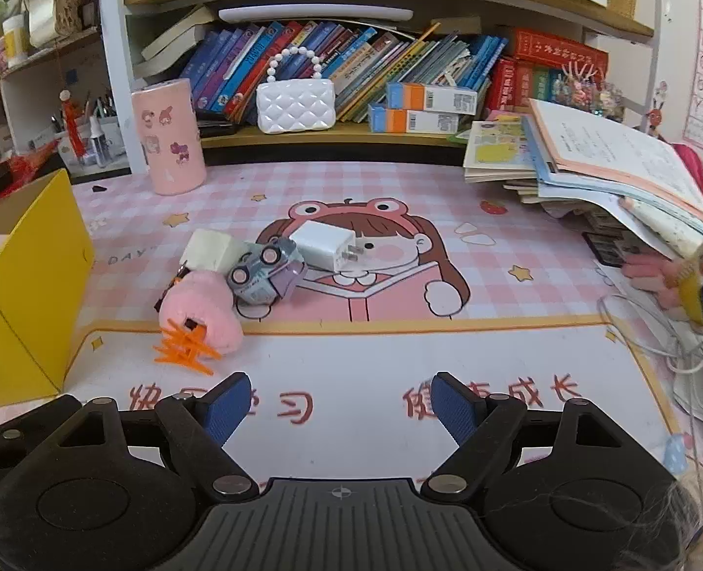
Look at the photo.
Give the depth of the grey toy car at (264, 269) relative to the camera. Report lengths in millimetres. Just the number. 274
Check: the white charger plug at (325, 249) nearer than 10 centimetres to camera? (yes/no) no
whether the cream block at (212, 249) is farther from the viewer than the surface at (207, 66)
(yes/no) no
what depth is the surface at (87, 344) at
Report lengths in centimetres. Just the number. 25.9
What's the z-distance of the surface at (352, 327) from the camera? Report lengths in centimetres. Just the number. 28.4
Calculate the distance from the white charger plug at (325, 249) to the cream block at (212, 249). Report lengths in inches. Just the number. 3.9
